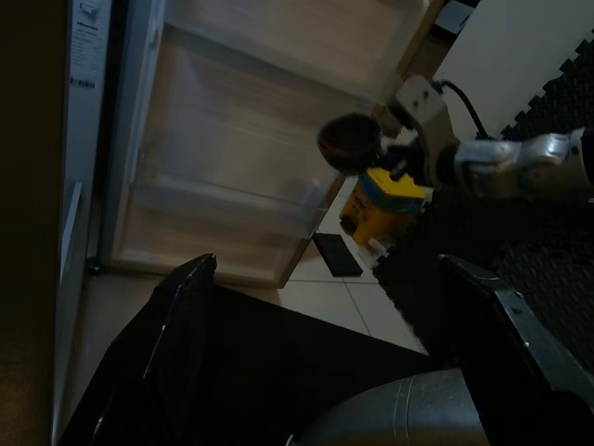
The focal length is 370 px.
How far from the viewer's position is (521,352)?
0.071 meters

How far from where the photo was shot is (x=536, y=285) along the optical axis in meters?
0.919

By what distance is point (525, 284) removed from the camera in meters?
0.931

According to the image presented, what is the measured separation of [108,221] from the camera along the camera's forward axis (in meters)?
0.807

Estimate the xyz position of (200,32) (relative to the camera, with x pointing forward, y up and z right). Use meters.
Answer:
(0.637, 0.329, -0.172)

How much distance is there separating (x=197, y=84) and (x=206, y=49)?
6.8cm

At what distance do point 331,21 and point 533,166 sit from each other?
49.8 cm

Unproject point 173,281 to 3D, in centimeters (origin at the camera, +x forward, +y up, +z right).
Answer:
(8.9, -1.5, -3.1)

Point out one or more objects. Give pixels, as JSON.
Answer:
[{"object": "yellow-and-blue box", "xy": [384, 200]}, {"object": "black foam mat", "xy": [279, 361]}]

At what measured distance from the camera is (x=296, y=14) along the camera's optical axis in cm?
65.9

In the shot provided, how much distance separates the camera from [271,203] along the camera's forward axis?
2.997 feet

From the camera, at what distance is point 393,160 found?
1.450 ft

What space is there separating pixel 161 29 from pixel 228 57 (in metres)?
0.124

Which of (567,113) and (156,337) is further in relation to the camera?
(567,113)

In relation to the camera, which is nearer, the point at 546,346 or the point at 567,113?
the point at 546,346

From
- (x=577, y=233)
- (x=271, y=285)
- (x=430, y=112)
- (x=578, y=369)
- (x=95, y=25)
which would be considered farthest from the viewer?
(x=271, y=285)

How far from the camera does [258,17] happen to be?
64.6cm

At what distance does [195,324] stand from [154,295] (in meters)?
0.012
